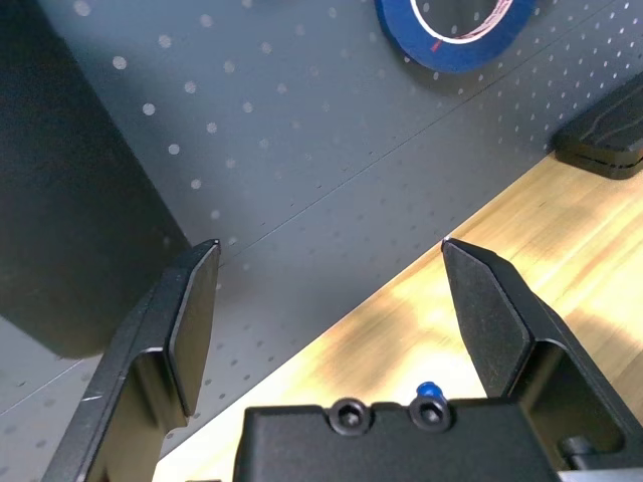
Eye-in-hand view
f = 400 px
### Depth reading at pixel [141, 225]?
~17.1 cm

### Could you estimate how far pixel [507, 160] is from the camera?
~43.0 cm

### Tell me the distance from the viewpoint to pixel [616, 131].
~42.8 cm

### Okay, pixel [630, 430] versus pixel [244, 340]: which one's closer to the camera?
pixel [630, 430]

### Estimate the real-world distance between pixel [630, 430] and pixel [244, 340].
~28.7 cm

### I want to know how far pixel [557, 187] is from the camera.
~44.0 cm

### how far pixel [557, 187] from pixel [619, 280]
~13.5 cm

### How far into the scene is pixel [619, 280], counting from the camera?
~34.6 cm

